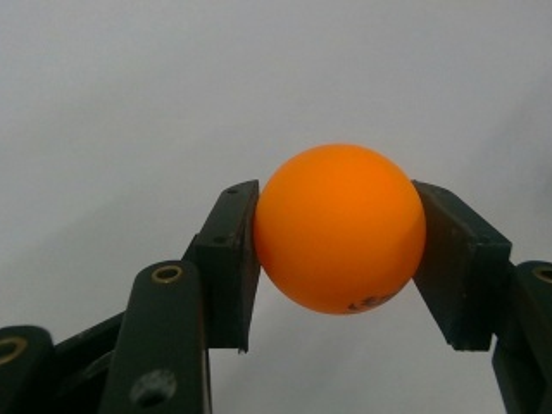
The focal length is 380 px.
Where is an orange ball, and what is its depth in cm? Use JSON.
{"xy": [338, 214], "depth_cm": 7.9}
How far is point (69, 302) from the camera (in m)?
0.154
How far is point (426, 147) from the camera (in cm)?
23.3
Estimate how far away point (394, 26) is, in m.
0.271
